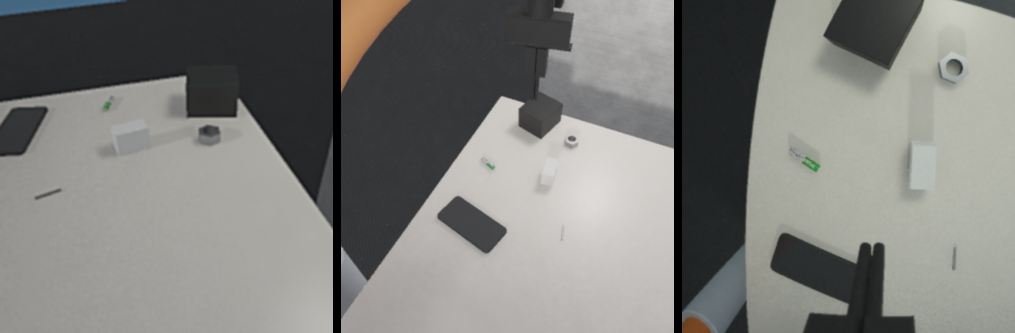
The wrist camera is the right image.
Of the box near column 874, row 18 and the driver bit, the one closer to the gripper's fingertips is the box.
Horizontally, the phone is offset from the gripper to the left.
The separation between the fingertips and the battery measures 24 cm.
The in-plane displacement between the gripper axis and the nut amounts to 9 cm right and 12 cm up.
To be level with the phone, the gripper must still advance 22 cm.
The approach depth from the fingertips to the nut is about 22 cm.
